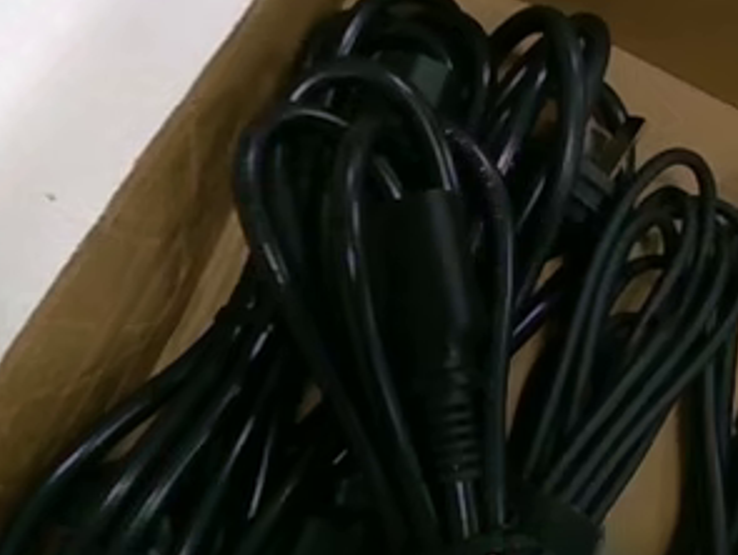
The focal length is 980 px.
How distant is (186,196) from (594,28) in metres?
0.105

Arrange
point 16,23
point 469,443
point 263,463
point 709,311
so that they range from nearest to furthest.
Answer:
point 469,443 < point 263,463 < point 709,311 < point 16,23

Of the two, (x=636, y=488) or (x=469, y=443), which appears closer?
(x=469, y=443)

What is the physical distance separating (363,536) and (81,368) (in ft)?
0.230

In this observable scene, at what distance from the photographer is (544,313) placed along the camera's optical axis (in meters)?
0.243

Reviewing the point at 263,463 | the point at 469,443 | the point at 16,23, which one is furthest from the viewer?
the point at 16,23

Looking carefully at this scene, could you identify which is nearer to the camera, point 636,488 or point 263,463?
point 263,463

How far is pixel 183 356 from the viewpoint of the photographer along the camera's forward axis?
0.223 meters

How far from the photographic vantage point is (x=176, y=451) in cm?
20.8

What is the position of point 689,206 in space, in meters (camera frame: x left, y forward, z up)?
(-0.081, 0.245, 0.018)

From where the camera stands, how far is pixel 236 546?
209 millimetres

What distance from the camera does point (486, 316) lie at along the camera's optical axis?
0.619 ft

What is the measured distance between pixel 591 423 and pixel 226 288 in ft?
0.317

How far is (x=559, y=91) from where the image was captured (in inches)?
9.00

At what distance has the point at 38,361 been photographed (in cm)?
19.4

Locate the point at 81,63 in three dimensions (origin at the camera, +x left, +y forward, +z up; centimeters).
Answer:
(7.5, 25.9, 5.6)

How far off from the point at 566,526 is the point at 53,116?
16.3 cm

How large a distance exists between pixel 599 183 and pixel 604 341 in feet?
0.127

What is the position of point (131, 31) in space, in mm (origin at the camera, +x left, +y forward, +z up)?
(63, 262, 66)

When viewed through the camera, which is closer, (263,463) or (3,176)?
(263,463)

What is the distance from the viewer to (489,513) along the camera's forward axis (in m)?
0.178

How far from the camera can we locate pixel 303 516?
0.212 m

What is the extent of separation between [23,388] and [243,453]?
0.047m
